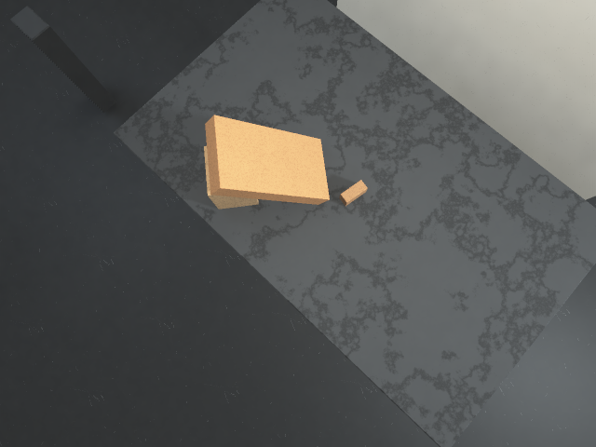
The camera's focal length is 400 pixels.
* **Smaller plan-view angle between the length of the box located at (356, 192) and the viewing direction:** 58°
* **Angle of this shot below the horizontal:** 77°
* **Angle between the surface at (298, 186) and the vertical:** 52°
